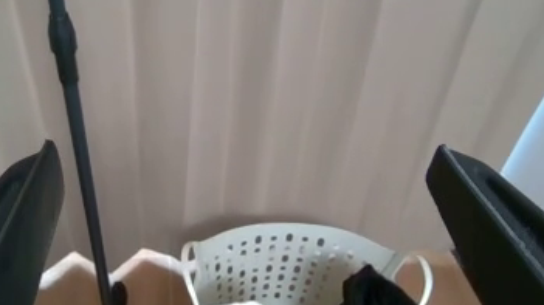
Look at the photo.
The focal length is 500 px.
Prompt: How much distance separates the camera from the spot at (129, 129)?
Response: about 1.124 metres

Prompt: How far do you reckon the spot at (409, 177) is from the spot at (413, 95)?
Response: about 0.258 metres

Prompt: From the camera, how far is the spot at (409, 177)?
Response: about 1.335 metres

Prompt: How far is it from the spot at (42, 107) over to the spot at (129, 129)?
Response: about 0.192 metres

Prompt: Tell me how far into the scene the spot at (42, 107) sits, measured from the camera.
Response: about 1.037 metres

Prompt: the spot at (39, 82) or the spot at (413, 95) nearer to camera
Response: the spot at (39, 82)

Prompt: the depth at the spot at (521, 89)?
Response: about 1.195 metres

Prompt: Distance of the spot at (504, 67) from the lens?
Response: about 1.153 metres

